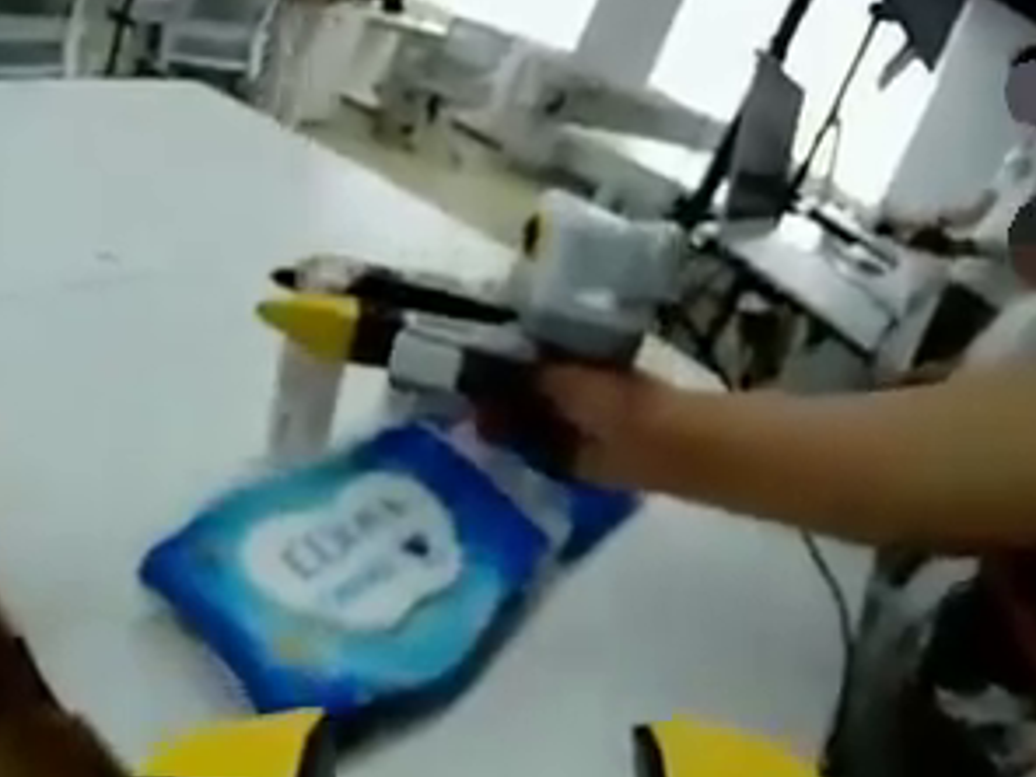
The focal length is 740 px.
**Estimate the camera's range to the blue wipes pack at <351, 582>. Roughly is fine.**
30 centimetres

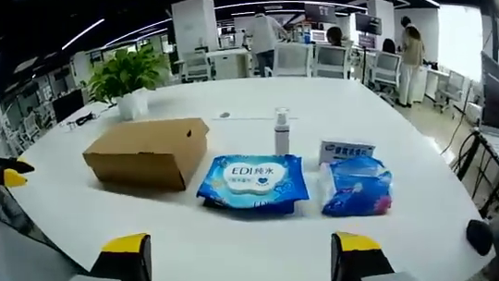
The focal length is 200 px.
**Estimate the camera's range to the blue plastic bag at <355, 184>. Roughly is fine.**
27 centimetres

